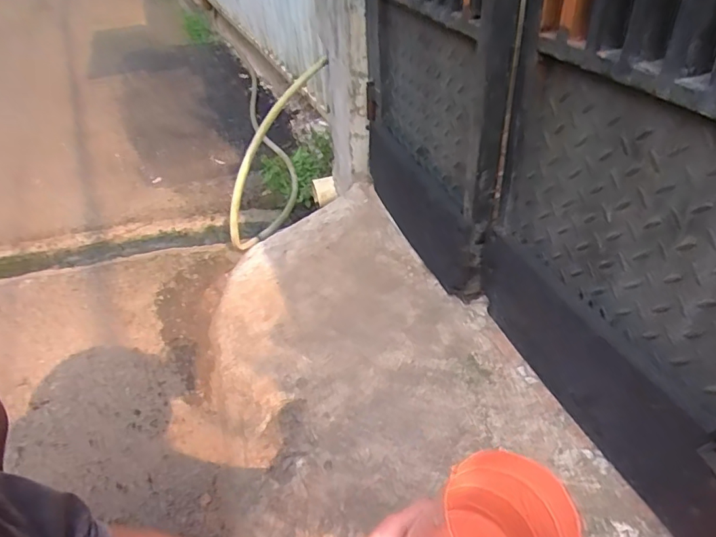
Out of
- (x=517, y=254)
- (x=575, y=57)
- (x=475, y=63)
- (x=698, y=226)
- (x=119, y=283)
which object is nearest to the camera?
(x=698, y=226)

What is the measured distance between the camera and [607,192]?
0.547m

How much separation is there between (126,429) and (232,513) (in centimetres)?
26.3

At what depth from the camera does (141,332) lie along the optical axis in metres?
1.056

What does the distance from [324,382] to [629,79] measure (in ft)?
2.024

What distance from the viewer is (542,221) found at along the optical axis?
67.0 centimetres

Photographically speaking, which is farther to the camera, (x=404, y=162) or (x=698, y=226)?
(x=404, y=162)

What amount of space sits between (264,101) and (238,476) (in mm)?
1628

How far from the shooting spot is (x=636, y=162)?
0.497 m

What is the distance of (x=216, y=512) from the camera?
754mm

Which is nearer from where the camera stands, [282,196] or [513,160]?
[513,160]

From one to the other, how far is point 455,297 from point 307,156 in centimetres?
86.0

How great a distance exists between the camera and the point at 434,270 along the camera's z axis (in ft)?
3.094

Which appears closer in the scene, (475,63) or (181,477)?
(475,63)

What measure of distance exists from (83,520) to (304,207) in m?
1.109

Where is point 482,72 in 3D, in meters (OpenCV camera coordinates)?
(0.161, -0.253, 0.647)

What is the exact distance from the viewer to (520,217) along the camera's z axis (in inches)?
28.22

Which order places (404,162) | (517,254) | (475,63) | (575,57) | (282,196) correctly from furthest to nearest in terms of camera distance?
(282,196) > (404,162) > (517,254) > (475,63) > (575,57)

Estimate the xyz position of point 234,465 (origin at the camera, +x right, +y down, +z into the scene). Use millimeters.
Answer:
(-198, 316, 806)

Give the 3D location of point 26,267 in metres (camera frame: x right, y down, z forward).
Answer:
(-0.914, -0.003, 1.385)

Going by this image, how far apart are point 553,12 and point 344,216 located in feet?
2.228

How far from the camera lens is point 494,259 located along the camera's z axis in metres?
0.785

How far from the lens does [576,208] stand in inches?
23.66
